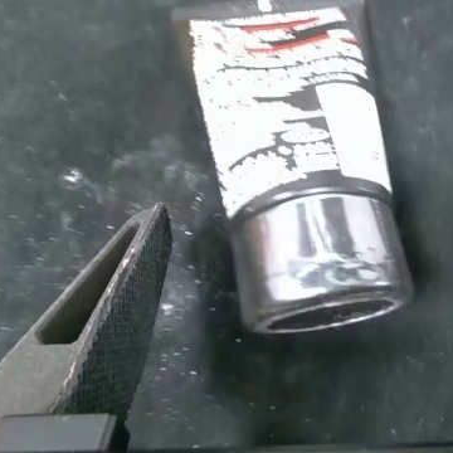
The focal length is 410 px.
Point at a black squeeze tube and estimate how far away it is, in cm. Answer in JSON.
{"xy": [290, 113], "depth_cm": 11.9}
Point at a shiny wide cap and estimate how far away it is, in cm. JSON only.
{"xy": [321, 263], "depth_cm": 9.9}
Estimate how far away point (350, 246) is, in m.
0.101
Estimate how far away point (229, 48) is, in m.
0.142
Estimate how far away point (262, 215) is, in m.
0.107
